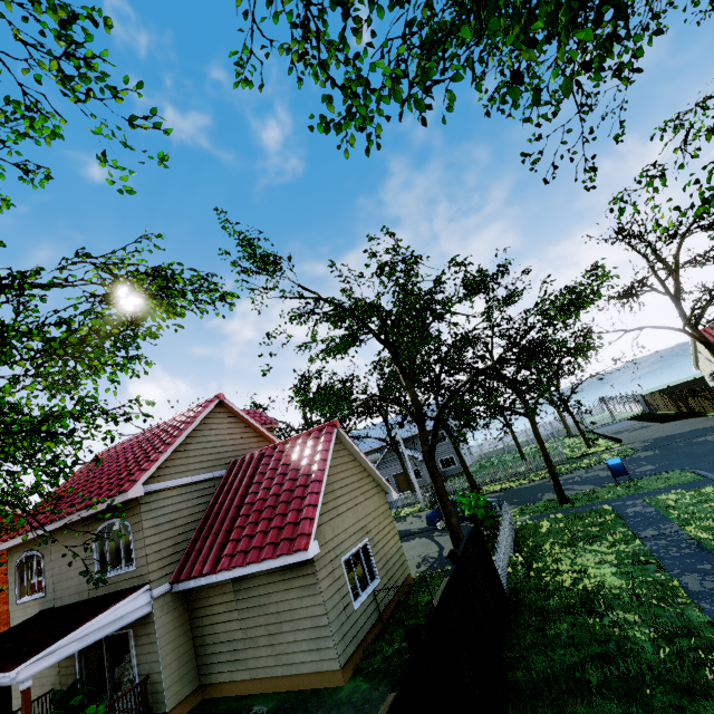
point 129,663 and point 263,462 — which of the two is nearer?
point 263,462

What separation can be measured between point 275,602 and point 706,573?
35.9ft

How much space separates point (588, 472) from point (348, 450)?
61.9 ft

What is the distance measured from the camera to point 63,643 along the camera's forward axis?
8.47m

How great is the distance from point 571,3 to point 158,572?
569 inches

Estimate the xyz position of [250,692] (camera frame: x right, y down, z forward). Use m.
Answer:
(-2.97, 9.33, 9.94)

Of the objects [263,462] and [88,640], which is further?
[263,462]

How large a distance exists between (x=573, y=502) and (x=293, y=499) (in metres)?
15.0

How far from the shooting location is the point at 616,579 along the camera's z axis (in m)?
9.61

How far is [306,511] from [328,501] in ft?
4.47

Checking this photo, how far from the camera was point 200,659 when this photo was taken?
10.8 m

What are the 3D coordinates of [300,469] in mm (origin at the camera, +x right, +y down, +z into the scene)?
(-1904, 3788, 12062)

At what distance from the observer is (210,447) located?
14438mm

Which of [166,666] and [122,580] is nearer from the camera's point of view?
[166,666]

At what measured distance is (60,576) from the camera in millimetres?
12391

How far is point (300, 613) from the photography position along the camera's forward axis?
958 centimetres

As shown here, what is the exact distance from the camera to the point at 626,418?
45500 millimetres

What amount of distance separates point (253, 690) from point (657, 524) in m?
13.8

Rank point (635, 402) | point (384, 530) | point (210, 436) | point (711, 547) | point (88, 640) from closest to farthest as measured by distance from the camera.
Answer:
point (88, 640) → point (711, 547) → point (384, 530) → point (210, 436) → point (635, 402)

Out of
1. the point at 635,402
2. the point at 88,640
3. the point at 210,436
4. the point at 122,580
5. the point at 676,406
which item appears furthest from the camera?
the point at 635,402

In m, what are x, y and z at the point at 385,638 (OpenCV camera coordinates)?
(0.82, 8.14, 10.31)

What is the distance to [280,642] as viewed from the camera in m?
9.71

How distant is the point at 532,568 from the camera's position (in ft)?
38.3
